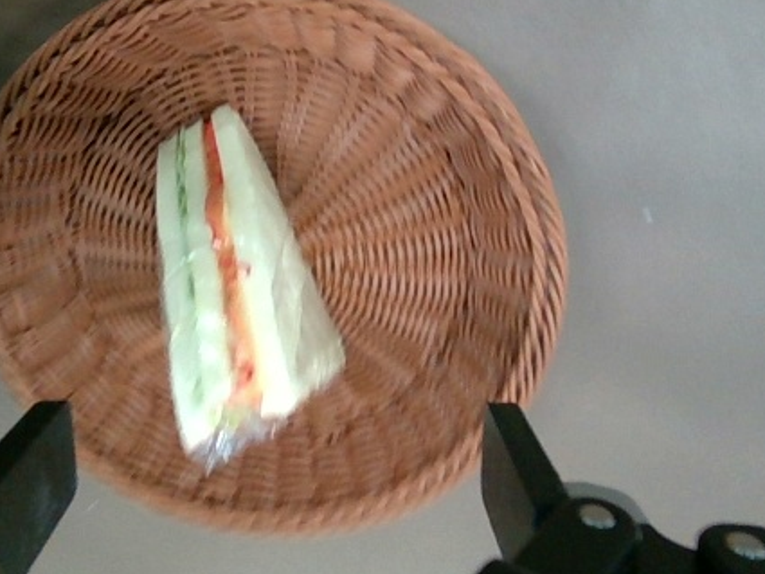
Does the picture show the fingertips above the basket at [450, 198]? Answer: no
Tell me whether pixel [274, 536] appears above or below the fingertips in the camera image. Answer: below
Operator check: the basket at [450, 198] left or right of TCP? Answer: right
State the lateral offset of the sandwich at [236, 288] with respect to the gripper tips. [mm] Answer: 29 left
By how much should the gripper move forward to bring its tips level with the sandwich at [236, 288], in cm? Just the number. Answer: 12.9
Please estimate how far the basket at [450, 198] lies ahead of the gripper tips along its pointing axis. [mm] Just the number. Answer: 199
